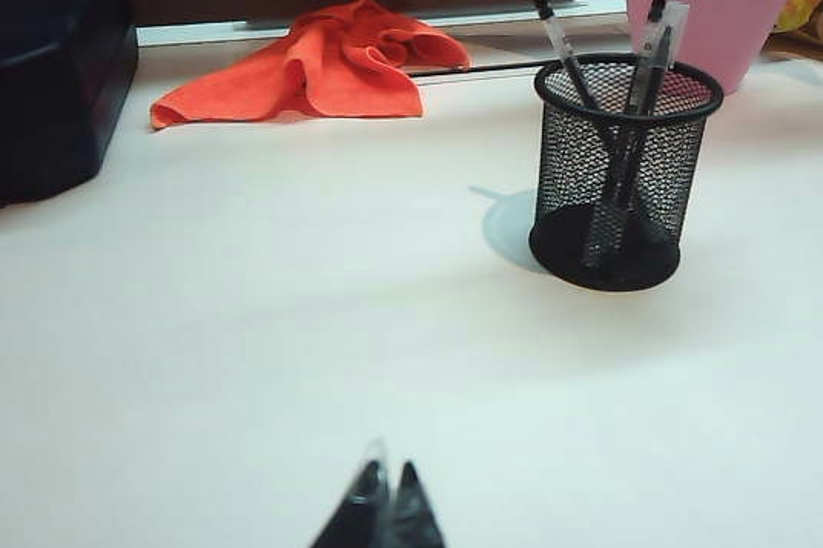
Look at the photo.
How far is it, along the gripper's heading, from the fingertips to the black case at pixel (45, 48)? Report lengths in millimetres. The black case at pixel (45, 48) is 334 millimetres ahead.
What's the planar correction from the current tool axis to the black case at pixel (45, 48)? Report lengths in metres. The in-plane displacement from the gripper axis to the black case at pixel (45, 48) amounts to 0.232 metres to the left and 0.035 metres down.
